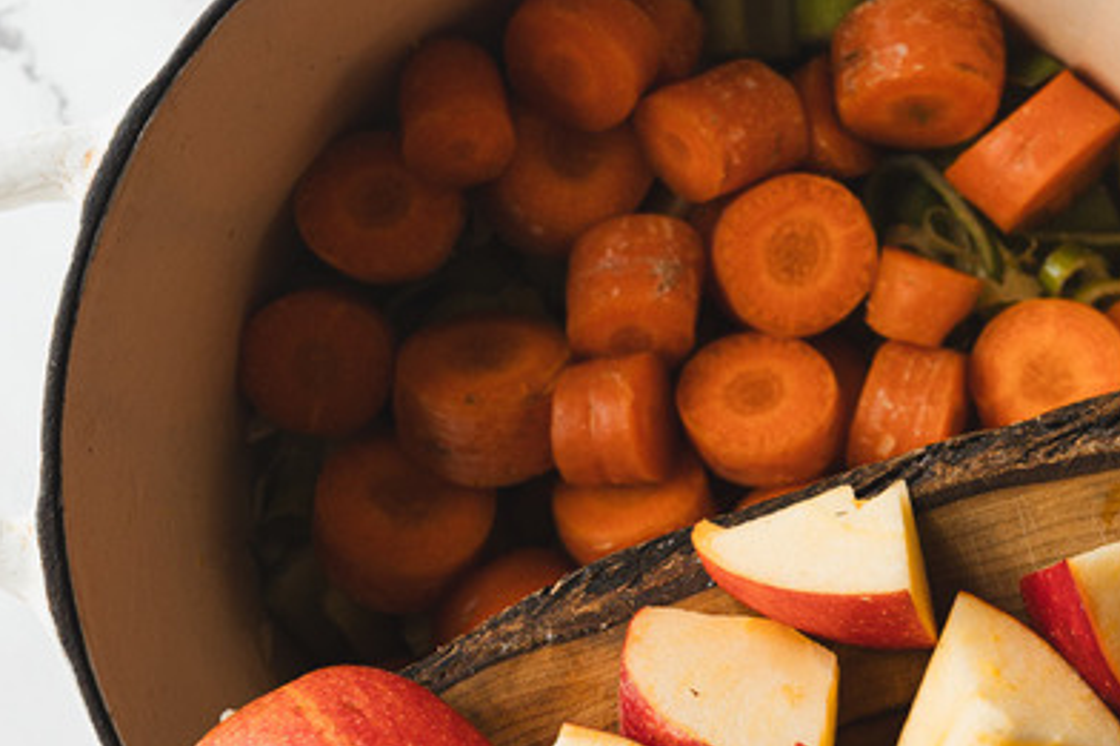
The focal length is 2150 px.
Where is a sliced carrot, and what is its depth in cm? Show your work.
Pixel: (395, 524)
Edges: (318, 481), (467, 564)
Size in the image = sqrt((467 - 318)^2 + (564 - 481)^2) = 171 px
Physical size ≈ 3.7 cm
Distance = focal length * physical size / size in the image = 2150 * 3.7 / 171 = 46.5 cm
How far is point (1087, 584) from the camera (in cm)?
34.9
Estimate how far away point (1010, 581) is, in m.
0.369
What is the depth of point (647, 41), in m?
0.453
